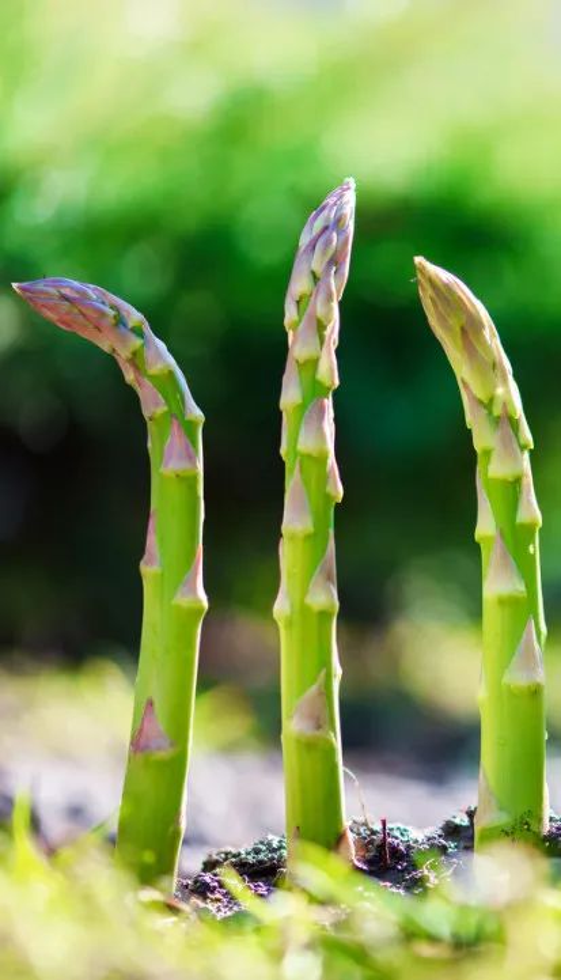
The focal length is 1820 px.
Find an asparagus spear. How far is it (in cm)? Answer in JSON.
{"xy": [311, 533], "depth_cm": 44.7}
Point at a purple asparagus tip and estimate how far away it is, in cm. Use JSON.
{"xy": [86, 313], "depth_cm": 48.1}
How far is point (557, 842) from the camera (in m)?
0.441
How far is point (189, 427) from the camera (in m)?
0.459
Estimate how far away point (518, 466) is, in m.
0.442
